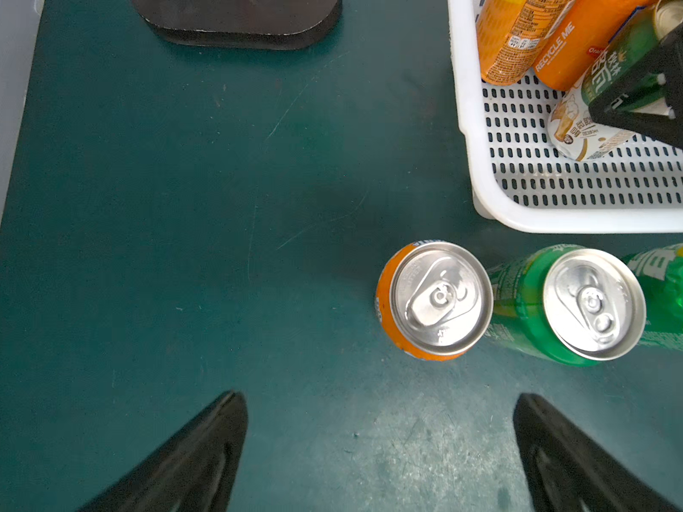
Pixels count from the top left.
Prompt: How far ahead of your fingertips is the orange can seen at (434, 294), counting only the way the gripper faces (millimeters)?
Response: That'd be 58 mm.

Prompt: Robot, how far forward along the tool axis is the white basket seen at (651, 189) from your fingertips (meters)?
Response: 0.209 m or so.

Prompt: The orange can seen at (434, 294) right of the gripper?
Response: Yes.

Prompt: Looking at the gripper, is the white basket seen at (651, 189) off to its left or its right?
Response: I'd say right.

